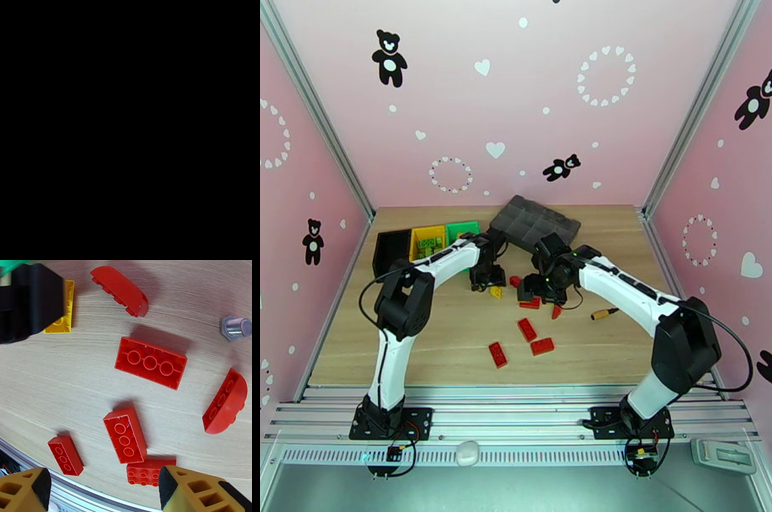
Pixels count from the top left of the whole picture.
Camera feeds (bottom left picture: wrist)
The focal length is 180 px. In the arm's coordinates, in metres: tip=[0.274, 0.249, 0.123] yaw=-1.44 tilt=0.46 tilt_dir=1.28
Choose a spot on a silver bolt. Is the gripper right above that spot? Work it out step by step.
Silver bolt: pixel (236, 327)
Where the gripper would land: (146, 407)
Gap right in the image ≈ 0.082 m
Gap up in the image ≈ 0.091 m
Image right, in the arm's axes = (cos(yaw), sin(yaw)) = (cos(-1.44), sin(-1.44)) = (0.130, -0.991)
Image up, in the arm's axes = (-sin(yaw), cos(yaw)) = (0.991, 0.130)
Move = gap right × image right + gap up × image up = 0.082 × (0.130, -0.991) + 0.091 × (0.991, 0.130) = (0.101, -0.069) m
Target = tip + move = (0.274, 0.249) + (0.101, -0.069) = (0.375, 0.180) m
Length of the move = √(0.101² + (-0.069)²) = 0.122 m
Lined up (within 0.02 m)? 0.122 ≥ 0.02, so no
